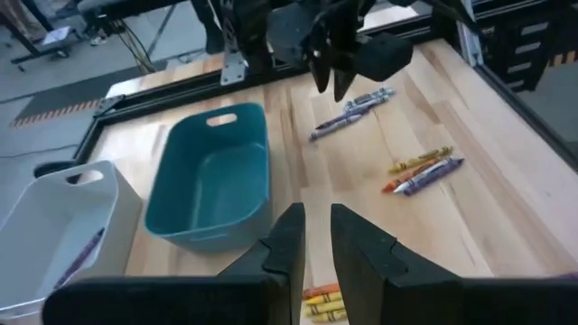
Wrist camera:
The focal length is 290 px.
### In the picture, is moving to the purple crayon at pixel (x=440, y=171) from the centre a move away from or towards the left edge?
away from

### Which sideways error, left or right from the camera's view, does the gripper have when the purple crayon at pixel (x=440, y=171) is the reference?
left

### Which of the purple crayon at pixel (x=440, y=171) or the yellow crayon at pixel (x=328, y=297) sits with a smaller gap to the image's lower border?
the yellow crayon

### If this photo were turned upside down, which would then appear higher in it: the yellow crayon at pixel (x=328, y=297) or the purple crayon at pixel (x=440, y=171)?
the yellow crayon

